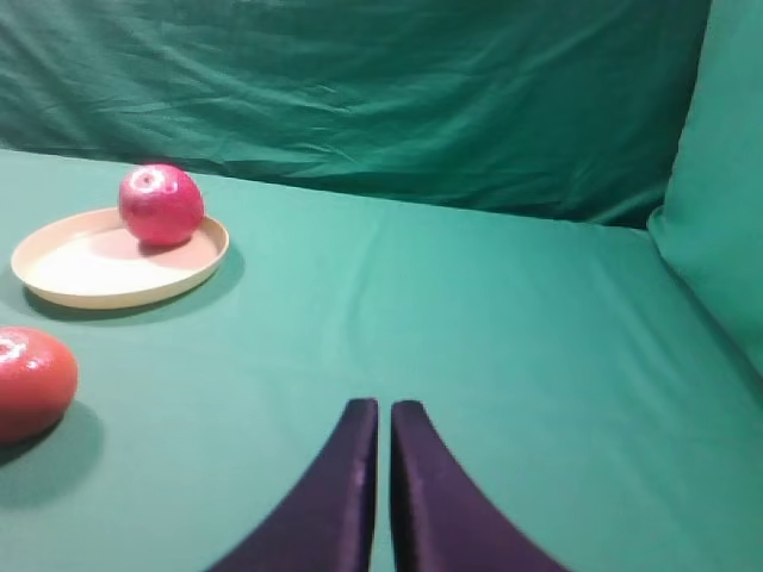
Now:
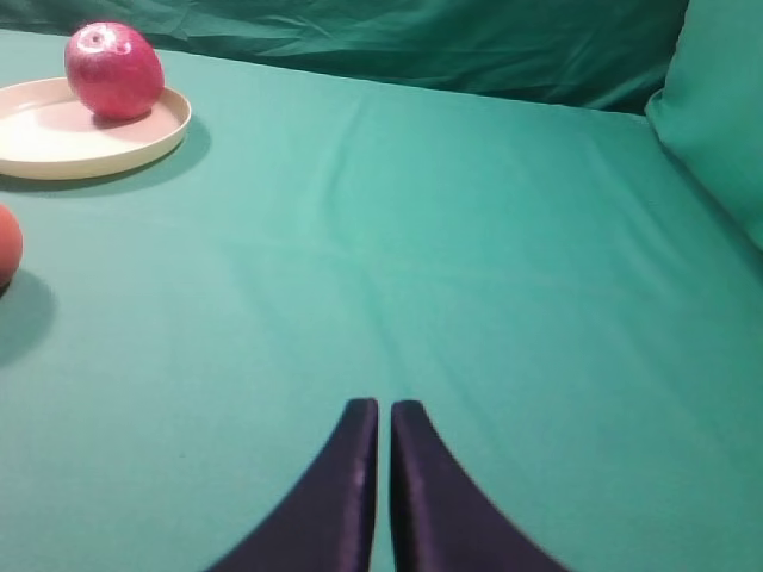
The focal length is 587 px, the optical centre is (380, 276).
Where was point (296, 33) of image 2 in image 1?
[321, 158]
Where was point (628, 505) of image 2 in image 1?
out of view
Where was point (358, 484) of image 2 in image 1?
on the gripper
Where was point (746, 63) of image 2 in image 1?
out of view
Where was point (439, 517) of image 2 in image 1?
on the gripper
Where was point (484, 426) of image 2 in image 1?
out of view
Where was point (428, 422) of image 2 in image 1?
on the gripper
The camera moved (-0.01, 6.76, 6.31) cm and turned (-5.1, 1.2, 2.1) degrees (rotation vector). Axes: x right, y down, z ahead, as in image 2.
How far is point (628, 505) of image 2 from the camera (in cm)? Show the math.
Same point in image 1: out of view, so can't triangulate
Depth by eye: about 26.5 cm
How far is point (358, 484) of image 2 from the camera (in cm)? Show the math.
Same point in image 1: it moves with the camera, so can't triangulate
Depth by eye: about 8.5 cm
